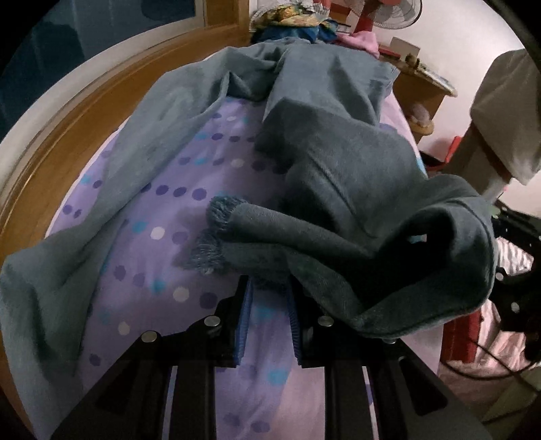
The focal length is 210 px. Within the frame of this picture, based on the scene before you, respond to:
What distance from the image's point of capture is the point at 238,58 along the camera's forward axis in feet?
0.749

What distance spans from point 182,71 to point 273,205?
0.202 m

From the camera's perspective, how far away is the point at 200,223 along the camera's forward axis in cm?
16.1

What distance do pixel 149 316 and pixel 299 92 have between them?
27.5 cm

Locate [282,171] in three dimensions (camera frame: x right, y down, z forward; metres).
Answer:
(0.012, -0.053, 0.192)

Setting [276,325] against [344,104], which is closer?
[276,325]

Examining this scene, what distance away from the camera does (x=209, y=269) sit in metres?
0.143

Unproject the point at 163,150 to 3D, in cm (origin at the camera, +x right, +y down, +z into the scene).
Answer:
(-10.5, -7.6, 17.6)

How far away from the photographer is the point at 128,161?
161 mm

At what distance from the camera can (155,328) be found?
12.1cm

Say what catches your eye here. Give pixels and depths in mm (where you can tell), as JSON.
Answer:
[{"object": "purple dotted bed sheet", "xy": [162, 257], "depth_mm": 146}, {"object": "long grey-blue soft cloth", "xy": [331, 176]}]

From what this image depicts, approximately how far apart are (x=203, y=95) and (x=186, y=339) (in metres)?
0.249

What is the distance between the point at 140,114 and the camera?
171 mm

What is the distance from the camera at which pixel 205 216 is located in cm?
16.4

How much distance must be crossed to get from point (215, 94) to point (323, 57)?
20.1 centimetres

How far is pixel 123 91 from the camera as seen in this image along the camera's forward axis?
0.649 feet

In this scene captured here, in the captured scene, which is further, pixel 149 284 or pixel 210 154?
pixel 210 154

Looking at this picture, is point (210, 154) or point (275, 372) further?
point (210, 154)
